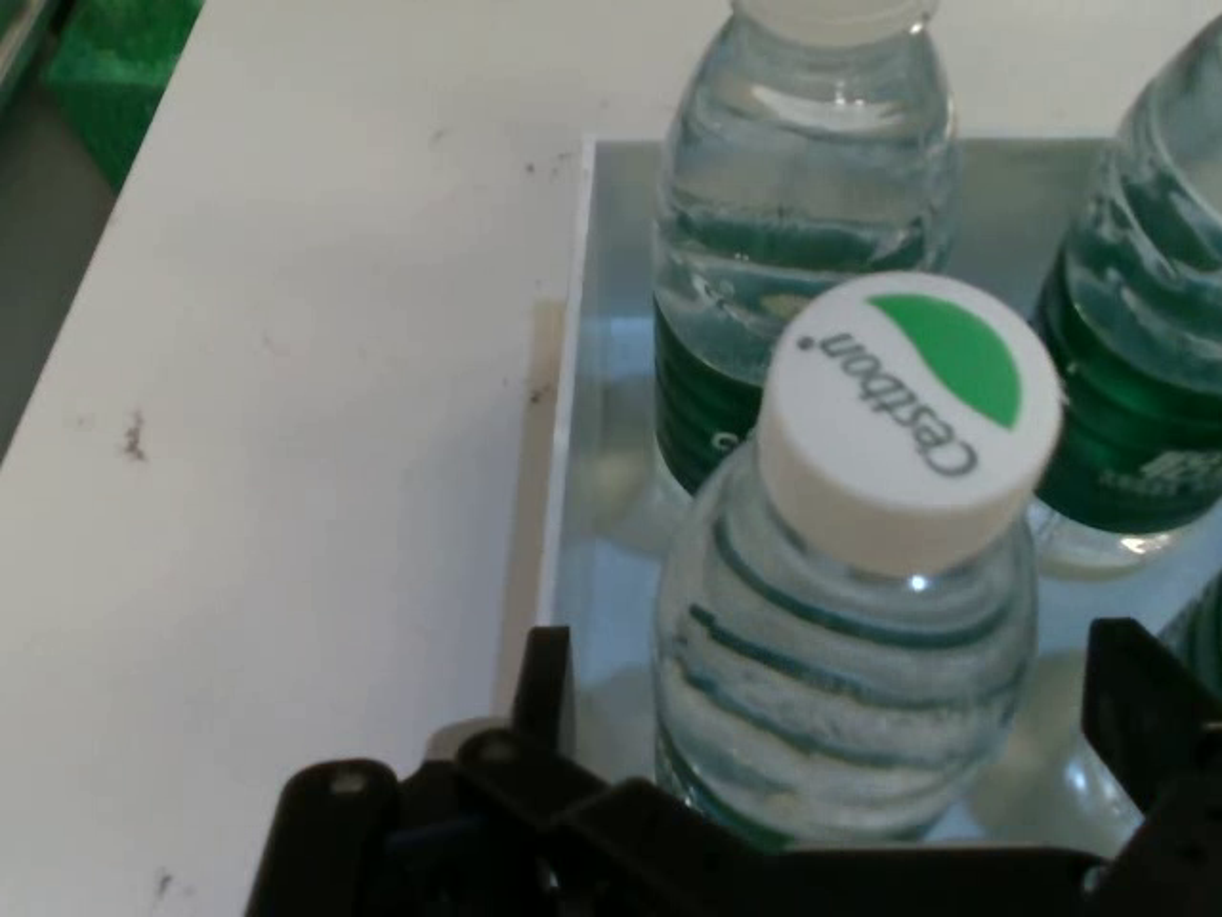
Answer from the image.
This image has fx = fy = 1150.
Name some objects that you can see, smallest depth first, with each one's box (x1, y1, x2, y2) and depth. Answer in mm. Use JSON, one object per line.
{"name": "green object", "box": [869, 294, 1022, 430], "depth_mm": 130}
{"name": "clear plastic water bottle", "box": [653, 273, 1060, 846], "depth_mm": 146}
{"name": "clear plastic water bottle", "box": [655, 0, 959, 491], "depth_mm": 195}
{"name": "clear plastic water bottle", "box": [1033, 19, 1222, 575], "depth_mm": 228}
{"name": "green object", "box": [1037, 258, 1222, 533], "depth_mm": 254}
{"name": "green object", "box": [655, 302, 762, 493], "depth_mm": 257}
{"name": "white plastic tray", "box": [538, 139, 1222, 841], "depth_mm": 330}
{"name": "green object", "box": [44, 0, 202, 189], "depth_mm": 567}

